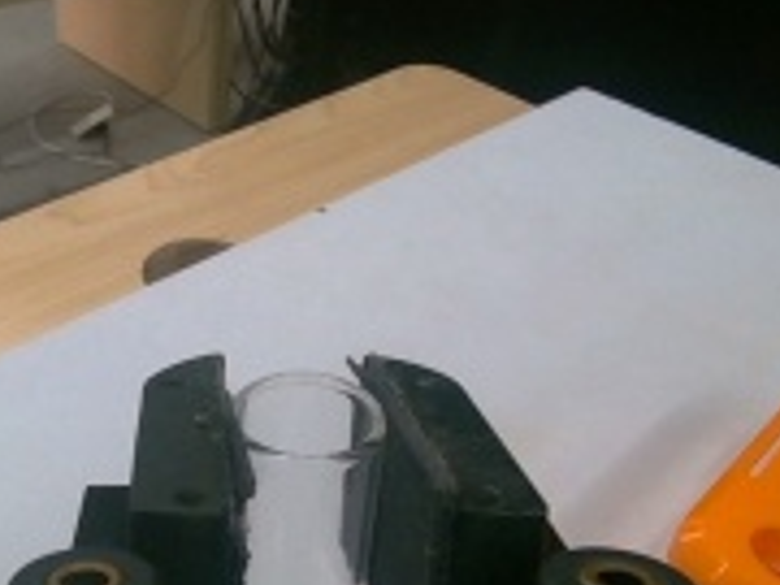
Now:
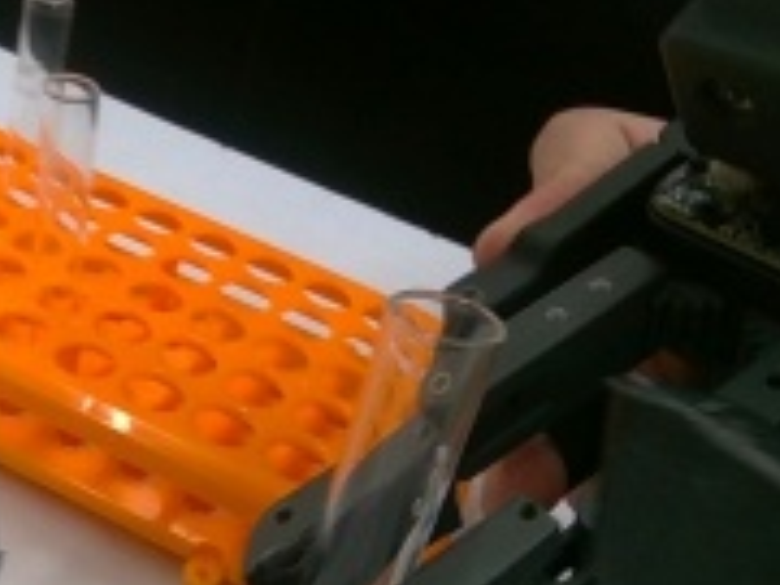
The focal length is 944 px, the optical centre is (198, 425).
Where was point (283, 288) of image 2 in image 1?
out of view
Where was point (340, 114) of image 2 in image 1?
out of view
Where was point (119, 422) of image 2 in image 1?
out of view
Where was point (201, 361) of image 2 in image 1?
out of view
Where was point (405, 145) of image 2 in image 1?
out of view
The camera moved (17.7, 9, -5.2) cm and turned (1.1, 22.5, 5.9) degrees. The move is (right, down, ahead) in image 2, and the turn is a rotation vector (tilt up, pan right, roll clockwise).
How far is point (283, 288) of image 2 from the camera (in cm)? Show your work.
In image 1: out of view, so can't triangulate
Depth ≈ 32.6 cm
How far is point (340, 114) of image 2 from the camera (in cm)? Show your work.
In image 1: out of view, so can't triangulate
Depth ≈ 110.9 cm
